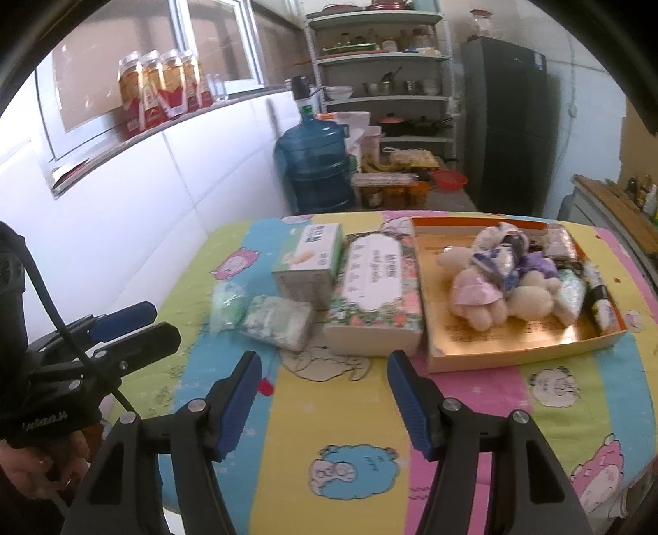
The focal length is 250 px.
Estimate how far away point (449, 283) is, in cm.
28.5
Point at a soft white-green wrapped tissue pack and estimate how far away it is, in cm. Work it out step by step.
Pixel: (278, 323)
Edges: (271, 344), (283, 297)
Span in the image = √((283 - 271)² + (344 - 297)²) = 49 px
Physical span ≈ 5.5 cm
Depth = focal length × physical span / span in the image = 250 × 5.5 / 49 = 28.1 cm
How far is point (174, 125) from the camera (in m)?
0.372
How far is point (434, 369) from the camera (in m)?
0.210
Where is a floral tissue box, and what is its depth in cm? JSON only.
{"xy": [376, 296], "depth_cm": 22.3}
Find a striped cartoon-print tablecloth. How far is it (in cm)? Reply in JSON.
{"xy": [350, 445], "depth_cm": 18.8}
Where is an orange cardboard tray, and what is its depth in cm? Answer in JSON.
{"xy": [514, 350], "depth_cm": 17.8}
